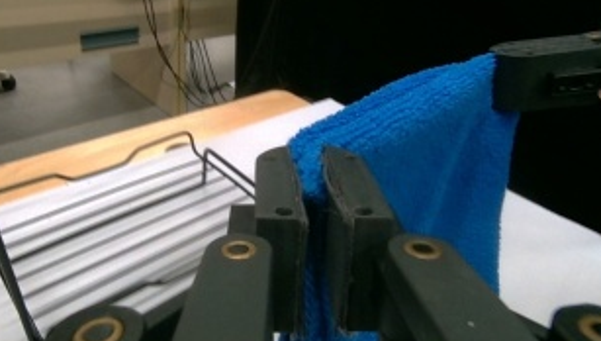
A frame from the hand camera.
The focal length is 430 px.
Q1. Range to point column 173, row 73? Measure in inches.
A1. 63.4 inches

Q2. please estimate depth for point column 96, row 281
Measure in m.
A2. 0.315 meters

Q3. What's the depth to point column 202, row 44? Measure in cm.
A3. 165.6 centimeters

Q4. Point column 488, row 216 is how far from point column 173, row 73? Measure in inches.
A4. 62.5 inches

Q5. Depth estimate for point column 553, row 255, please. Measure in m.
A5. 0.432 meters

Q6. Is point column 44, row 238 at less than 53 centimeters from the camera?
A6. Yep

